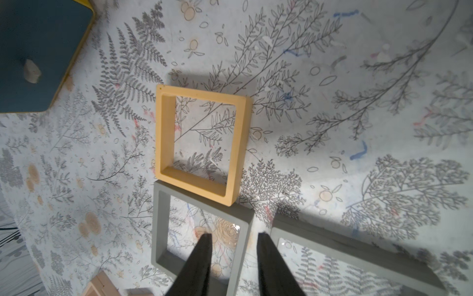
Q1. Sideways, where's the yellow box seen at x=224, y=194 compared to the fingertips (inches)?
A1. Left by 0.4 in.

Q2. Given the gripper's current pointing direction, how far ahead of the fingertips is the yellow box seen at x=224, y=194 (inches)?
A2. About 2.2 in.

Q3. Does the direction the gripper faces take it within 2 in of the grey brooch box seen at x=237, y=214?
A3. Yes.

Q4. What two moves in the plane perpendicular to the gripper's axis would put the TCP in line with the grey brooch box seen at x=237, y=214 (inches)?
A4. Right by 0.1 in, down by 1.2 in.

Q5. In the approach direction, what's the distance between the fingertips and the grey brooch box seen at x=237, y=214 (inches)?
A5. About 1.9 in.

